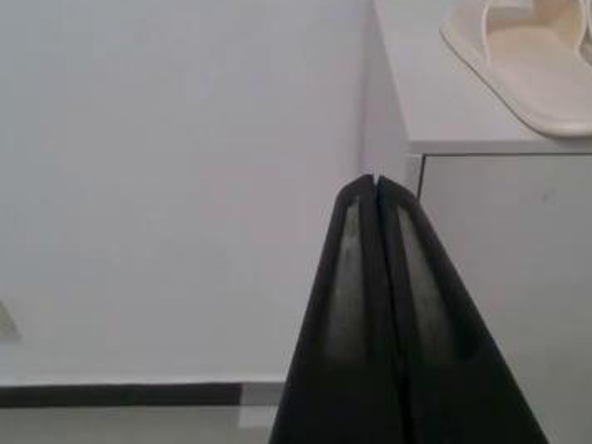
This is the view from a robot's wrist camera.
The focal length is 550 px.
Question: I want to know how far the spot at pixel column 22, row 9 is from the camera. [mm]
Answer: The spot at pixel column 22, row 9 sits about 472 mm away.

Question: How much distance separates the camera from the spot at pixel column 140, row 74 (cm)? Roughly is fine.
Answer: Roughly 51 cm.

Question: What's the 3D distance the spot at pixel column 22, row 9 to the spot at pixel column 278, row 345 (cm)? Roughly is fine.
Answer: It's about 51 cm.

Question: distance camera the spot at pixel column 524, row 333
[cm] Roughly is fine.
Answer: Somewhere near 37 cm.

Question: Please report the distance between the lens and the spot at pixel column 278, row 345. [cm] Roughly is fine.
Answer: Close to 77 cm.

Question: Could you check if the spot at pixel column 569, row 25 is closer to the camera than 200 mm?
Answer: nope

